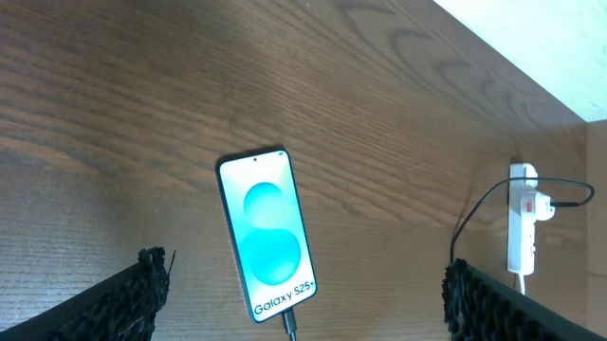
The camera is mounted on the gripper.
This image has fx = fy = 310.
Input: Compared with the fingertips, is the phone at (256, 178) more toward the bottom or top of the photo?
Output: Top
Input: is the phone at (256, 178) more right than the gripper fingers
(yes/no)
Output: No
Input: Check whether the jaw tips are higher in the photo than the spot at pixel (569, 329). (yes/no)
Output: Yes
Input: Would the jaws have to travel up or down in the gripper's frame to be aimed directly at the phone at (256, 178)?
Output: down
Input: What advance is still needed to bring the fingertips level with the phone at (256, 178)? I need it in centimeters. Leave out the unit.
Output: 18.9
